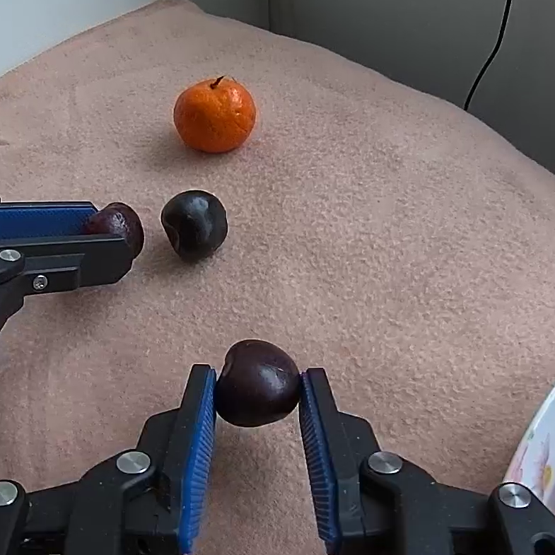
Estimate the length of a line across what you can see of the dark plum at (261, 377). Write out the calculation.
True span ≈ 2.4 cm
Opposite edges: (245, 426), (273, 344)
Apparent span = √((273 − 245)² + (426 − 344)²) = 87 px
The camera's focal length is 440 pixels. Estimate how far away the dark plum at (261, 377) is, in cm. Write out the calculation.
Distance = focal length × true span / apparent span = 440 × 2.4 / 87 = 12.1 cm
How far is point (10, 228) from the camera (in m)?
0.149
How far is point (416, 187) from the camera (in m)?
0.192
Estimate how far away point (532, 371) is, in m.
0.138
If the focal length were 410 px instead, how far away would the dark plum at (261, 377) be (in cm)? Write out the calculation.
Distance = focal length × true span / apparent span = 410 × 2.4 / 87 = 11.3 cm
